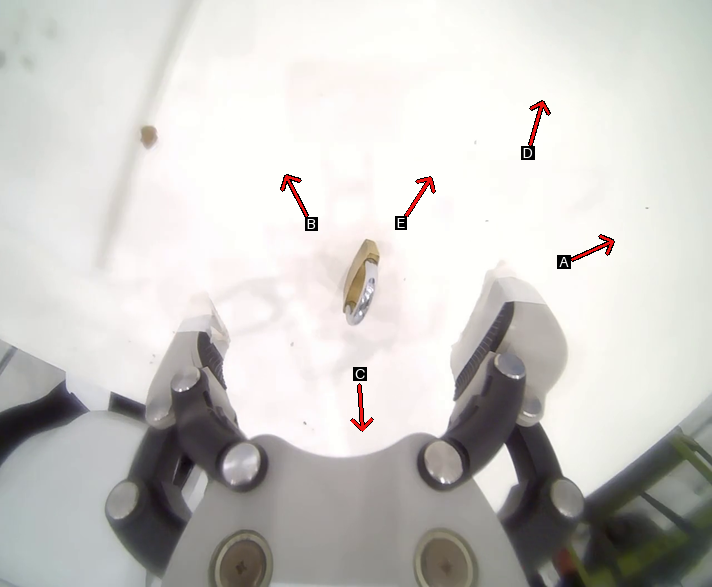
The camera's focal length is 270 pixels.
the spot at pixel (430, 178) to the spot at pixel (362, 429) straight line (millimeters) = 240
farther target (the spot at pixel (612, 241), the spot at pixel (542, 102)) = spot at pixel (612, 241)
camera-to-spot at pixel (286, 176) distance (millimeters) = 174
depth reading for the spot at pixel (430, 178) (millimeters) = 174
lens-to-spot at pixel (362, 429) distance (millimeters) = 267
